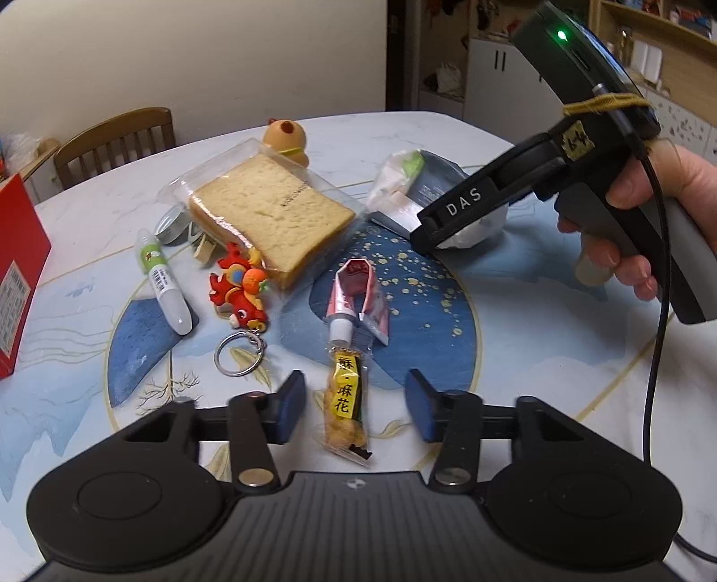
Prompt: Could you estimate how far the bagged bread slice at pixel (269, 211) is from the camera? (Unit: millimetres) Leave out the unit.
Response: 225

Prompt: How far away does the small metal tin at pixel (173, 224) sit from the point where this was shot? (Unit: millimetres) Leave out the unit.
Response: 254

Prompt: distance from camera to the red tube at pixel (356, 291)? (Unit: millimetres) Leave out the unit.
Response: 187

Prompt: Distance from camera: which is greater, the red dragon keychain at pixel (240, 289) or the yellow snack packet at pixel (345, 410)?
Response: red dragon keychain

Prompt: How much larger is the depth of the tissue pack at pixel (403, 179) than that of the glue pen at pixel (164, 280)? (Unit: millimetres) Leave out the unit.
Response: 47

Prompt: Estimate how far from the lens the surface at (391, 504) is. (Unit: millimetres) Leave out the unit.
Response: 51

Prompt: What depth does the camera see the surface at (184, 348) at? (Unit: millimetres) Leave out the unit.
Response: 186

Prompt: Need the closer of the surface at (305, 308) and the surface at (436, 22) to the camera.
Response: surface at (305, 308)

